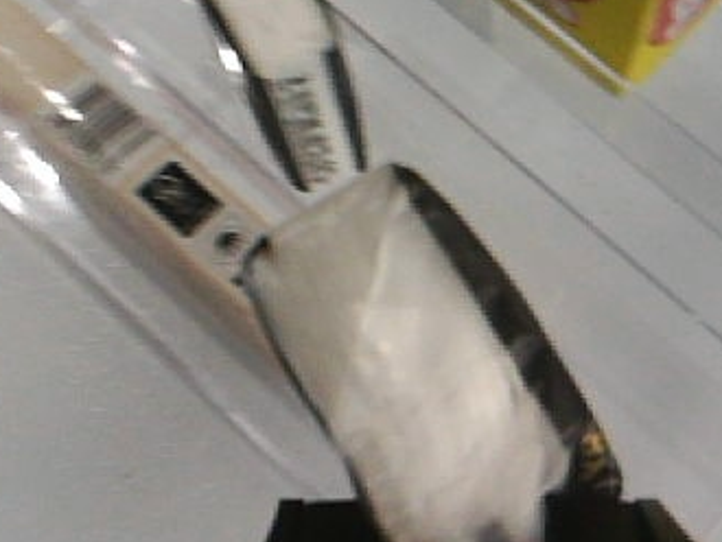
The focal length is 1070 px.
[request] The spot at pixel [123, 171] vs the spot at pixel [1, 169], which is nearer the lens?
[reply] the spot at pixel [123, 171]
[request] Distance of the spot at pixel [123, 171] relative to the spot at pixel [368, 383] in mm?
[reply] ~224 millimeters
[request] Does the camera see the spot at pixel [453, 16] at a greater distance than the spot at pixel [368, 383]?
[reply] yep
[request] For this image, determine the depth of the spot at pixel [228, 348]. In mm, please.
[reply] ~392 millimeters
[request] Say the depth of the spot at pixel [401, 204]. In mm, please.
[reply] ~115 millimeters
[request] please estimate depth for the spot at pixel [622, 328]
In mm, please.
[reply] ~391 millimeters
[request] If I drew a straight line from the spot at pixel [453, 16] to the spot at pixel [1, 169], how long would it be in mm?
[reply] ~184 millimeters
